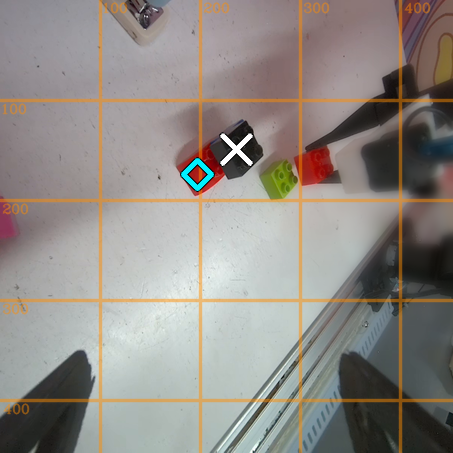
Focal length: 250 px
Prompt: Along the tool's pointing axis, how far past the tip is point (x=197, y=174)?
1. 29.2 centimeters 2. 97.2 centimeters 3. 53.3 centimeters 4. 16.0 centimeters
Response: 4

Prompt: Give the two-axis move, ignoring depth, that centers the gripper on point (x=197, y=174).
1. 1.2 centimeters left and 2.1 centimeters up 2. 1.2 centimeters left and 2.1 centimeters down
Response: 1

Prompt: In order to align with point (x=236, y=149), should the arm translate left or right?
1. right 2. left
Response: 1

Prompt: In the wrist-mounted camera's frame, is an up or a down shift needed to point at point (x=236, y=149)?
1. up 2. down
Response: 1

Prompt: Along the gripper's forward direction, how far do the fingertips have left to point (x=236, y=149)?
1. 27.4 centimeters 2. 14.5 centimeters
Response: 2

